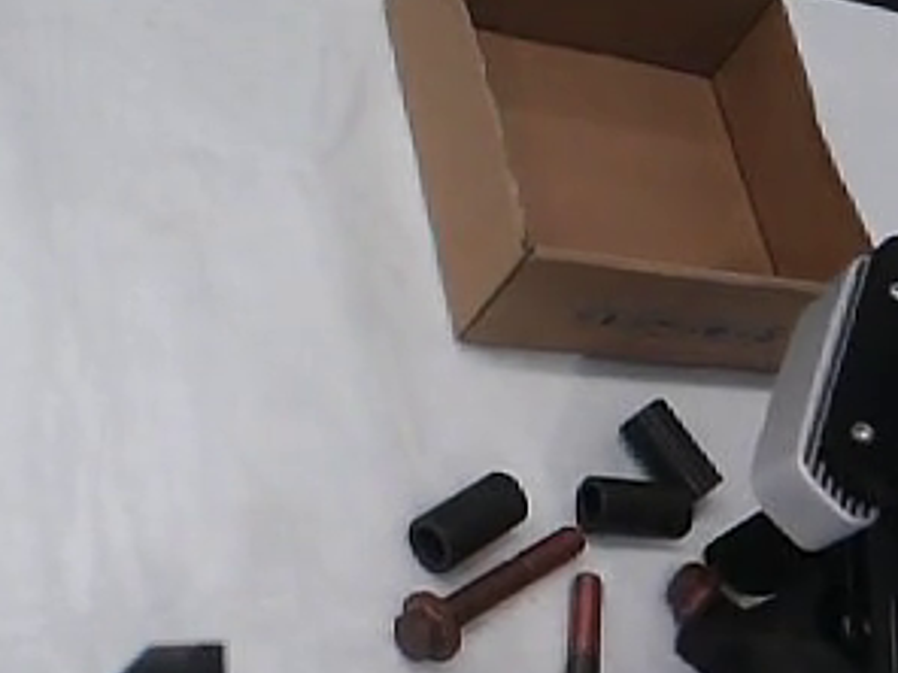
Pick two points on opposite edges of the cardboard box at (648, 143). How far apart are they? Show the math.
Actual span ≈ 15.0 cm
Endpoints: (410, 118), (833, 163)
Span in pixels = √((833 - 410)² + (163 - 118)²) = 425 px
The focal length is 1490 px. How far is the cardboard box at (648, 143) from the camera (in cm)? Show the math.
Depth = focal length · actual span / span in pixels = 1490 · 15.0 / 425 = 52.6 cm
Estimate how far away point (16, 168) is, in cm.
43.7
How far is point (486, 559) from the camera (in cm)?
43.8
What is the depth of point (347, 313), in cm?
46.3
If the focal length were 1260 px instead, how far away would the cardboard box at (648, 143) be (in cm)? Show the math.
Depth = focal length · actual span / span in pixels = 1260 · 15.0 / 425 = 44.5 cm
